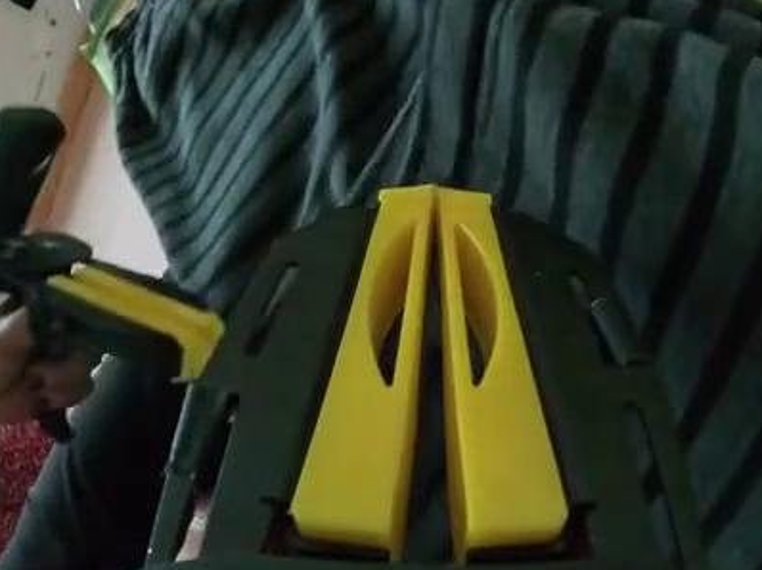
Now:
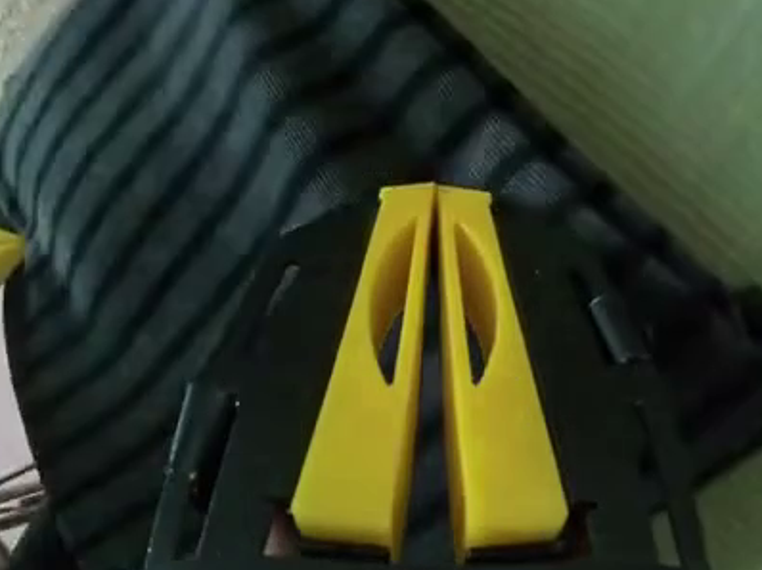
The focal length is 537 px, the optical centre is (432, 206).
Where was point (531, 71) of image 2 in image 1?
out of view
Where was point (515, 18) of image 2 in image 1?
out of view
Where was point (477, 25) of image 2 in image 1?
out of view
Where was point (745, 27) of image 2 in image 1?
out of view
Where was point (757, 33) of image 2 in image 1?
out of view
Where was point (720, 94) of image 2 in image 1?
out of view
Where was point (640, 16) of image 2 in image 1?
out of view
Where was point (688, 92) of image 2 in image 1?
out of view
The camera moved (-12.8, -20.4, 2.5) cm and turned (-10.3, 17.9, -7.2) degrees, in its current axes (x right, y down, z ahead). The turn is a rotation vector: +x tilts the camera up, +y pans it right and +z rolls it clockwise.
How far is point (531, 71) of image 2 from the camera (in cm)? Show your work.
Match in image 1: out of view, so can't triangulate
Depth: about 25.4 cm
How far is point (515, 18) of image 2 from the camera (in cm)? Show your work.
Match in image 1: out of view, so can't triangulate
Depth: about 25.8 cm
